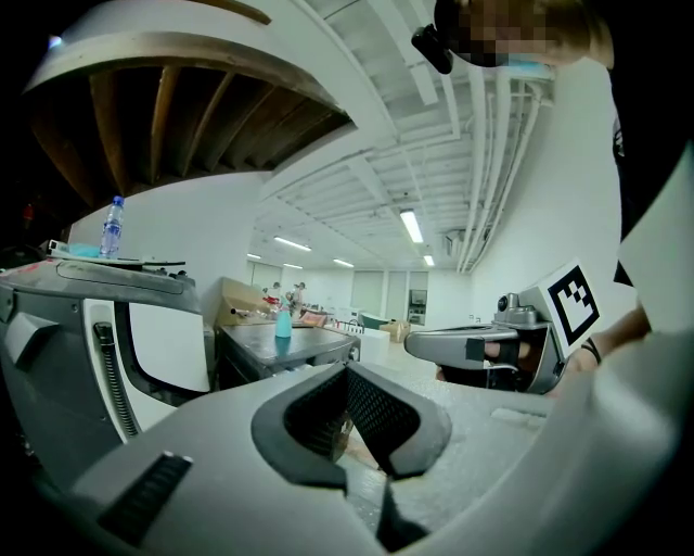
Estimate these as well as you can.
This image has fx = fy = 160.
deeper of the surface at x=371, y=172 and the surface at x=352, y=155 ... surface at x=371, y=172
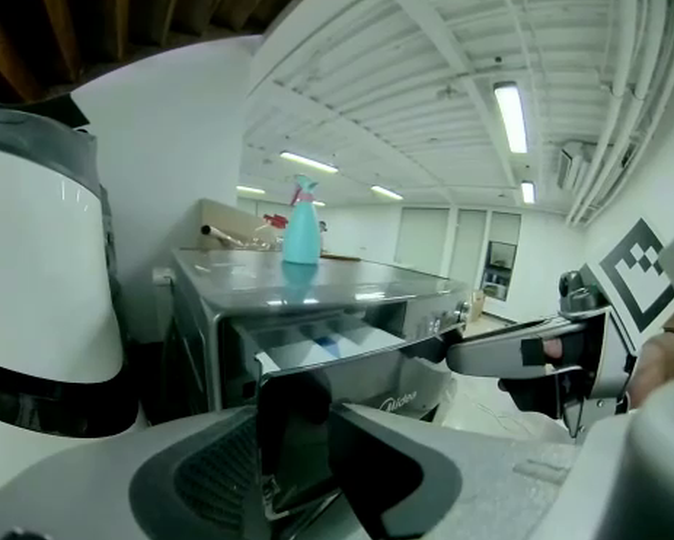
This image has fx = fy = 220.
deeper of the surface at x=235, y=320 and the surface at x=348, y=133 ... surface at x=348, y=133
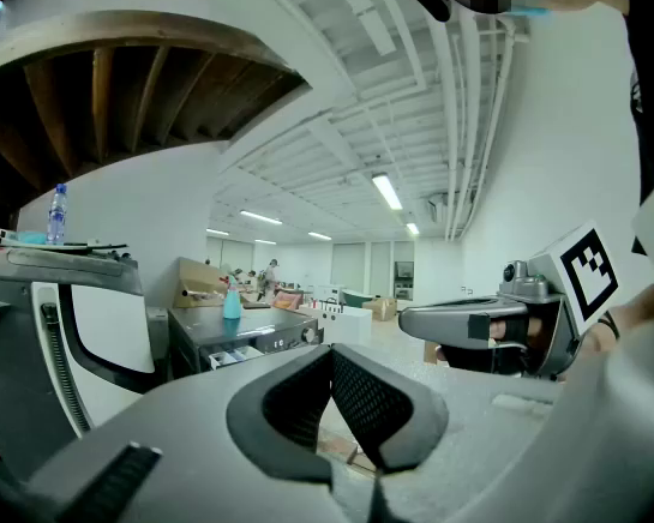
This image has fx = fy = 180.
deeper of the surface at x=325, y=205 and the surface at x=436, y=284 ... surface at x=436, y=284
